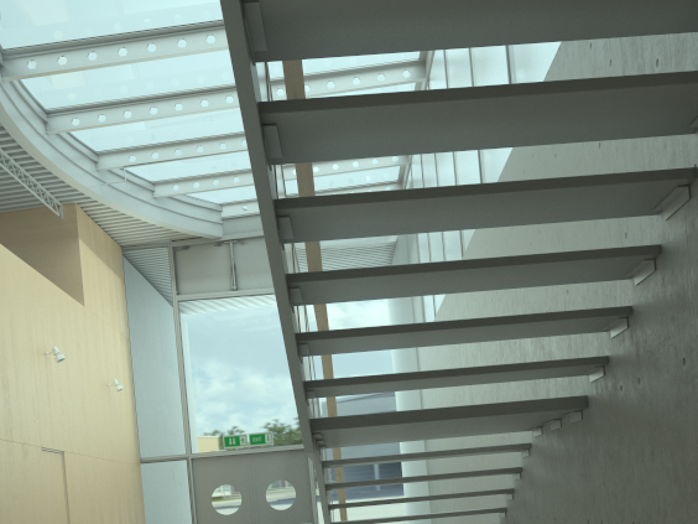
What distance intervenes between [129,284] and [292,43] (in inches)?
590

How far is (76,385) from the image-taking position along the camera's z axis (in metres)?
13.7

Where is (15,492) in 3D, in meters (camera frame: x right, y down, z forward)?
(-3.38, 2.32, 10.57)

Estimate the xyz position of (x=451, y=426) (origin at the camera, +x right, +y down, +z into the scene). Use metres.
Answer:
(0.61, 0.97, 6.20)

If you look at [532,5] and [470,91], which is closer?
[532,5]

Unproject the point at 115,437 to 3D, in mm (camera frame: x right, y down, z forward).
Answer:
(-3461, 2591, 15567)

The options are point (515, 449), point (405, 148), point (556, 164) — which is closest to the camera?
point (405, 148)

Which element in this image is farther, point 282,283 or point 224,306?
point 224,306

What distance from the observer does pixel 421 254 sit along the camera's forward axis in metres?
15.8

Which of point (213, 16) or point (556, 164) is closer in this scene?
point (556, 164)

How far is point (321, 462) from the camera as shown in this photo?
722 cm

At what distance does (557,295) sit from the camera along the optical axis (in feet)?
20.7

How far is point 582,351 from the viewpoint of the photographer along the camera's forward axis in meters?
5.74

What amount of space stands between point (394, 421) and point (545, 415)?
0.94 meters

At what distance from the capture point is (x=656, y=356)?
4.40m

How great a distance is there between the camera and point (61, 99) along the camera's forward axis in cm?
1278

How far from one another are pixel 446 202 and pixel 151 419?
14.2m

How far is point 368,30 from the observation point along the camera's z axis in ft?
10.8

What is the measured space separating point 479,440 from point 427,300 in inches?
204

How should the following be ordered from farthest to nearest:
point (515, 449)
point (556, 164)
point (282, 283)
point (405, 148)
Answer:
1. point (515, 449)
2. point (556, 164)
3. point (282, 283)
4. point (405, 148)

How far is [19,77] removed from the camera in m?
11.4

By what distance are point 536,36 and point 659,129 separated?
70 centimetres

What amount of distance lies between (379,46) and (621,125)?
937 millimetres
